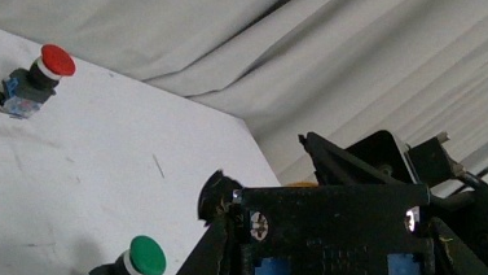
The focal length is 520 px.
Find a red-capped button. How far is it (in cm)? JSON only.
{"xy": [58, 60], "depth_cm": 49.8}
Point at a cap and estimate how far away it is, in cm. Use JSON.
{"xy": [148, 257], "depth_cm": 42.9}
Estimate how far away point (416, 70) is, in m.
1.13
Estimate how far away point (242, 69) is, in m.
0.86
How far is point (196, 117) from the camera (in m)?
0.89
